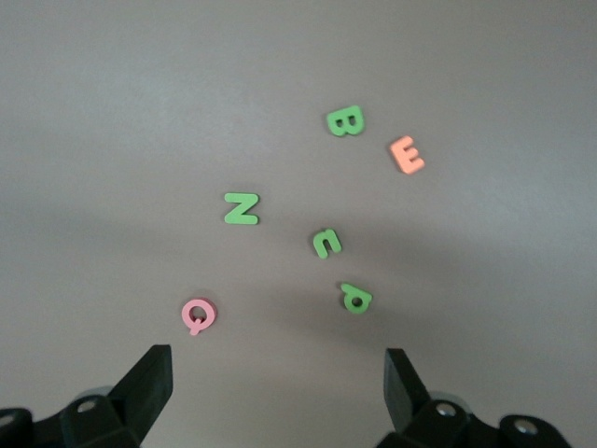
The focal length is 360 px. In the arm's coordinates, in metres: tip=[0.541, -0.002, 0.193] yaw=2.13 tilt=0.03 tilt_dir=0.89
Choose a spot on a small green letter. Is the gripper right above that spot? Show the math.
Small green letter: pixel (347, 120)
Spot straight below the gripper: (289, 266)
Gap right in the picture ≈ 0.057 m
Gap up in the picture ≈ 0.139 m
Picture right, in the arm's axes = (cos(yaw), sin(yaw)) = (cos(2.13), sin(2.13)) = (-0.531, 0.848)
Picture up, in the arm's axes = (-sin(yaw), cos(yaw)) = (-0.848, -0.531)
Move = gap right · picture right + gap up · picture up = 0.057 · (-0.531, 0.848) + 0.139 · (-0.848, -0.531) = (-0.148, -0.025) m
New position = tip + move = (0.541, -0.002) + (-0.148, -0.025) = (0.393, -0.027) m
Distance to move = √((-0.148)² + (-0.025)²) = 0.150 m
Lined up (within 0.02 m)? 0.150 ≥ 0.02, so no
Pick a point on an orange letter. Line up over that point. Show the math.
Orange letter: pixel (407, 158)
Spot straight below the gripper: (289, 266)
Gap right in the picture ≈ 0.114 m
Gap up in the picture ≈ 0.103 m
Picture right, in the arm's axes = (cos(yaw), sin(yaw)) = (cos(2.13), sin(2.13)) = (-0.531, 0.848)
Picture up, in the arm's axes = (-sin(yaw), cos(yaw)) = (-0.848, -0.531)
Move = gap right · picture right + gap up · picture up = 0.114 · (-0.531, 0.848) + 0.103 · (-0.848, -0.531) = (-0.148, 0.042) m
New position = tip + move = (0.541, -0.002) + (-0.148, 0.042) = (0.393, 0.040) m
Distance to move = √((-0.148)² + 0.042²) = 0.154 m
Already lined up (within 0.02 m)? 0.154 ≥ 0.02, so no
